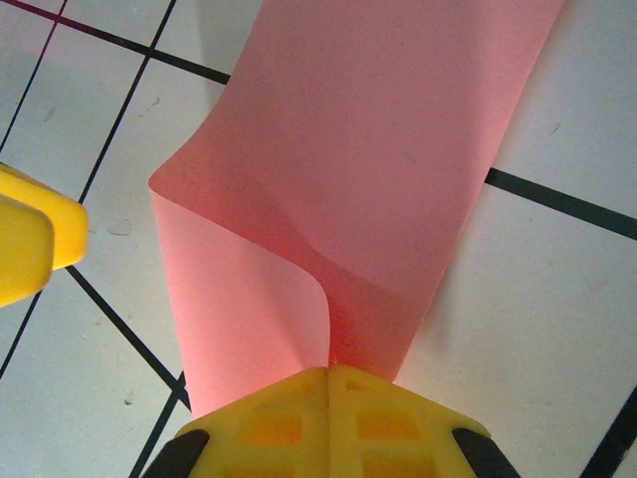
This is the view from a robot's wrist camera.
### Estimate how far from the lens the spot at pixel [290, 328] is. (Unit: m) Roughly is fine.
0.11 m

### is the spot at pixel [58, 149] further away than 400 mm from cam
no

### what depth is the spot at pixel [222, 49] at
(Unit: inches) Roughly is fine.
6 in

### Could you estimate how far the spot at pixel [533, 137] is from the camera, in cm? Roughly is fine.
9 cm

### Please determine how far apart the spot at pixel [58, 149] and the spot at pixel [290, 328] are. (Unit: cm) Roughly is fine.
16 cm

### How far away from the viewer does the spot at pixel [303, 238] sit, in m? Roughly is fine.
0.12 m

